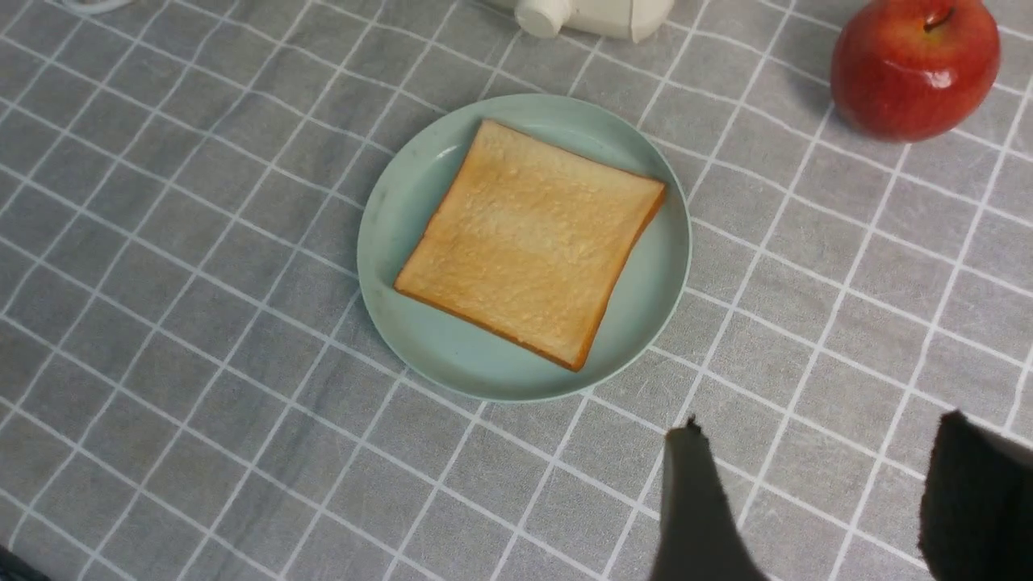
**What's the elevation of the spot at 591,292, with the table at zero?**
24 millimetres

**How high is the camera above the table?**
391 millimetres

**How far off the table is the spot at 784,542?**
0 millimetres

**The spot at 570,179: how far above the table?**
35 millimetres

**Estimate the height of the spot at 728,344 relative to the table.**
0 millimetres

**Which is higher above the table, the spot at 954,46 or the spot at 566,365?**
The spot at 954,46

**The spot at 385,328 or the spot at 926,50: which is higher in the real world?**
The spot at 926,50

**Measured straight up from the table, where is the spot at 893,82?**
59 millimetres

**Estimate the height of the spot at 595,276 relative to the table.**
26 millimetres

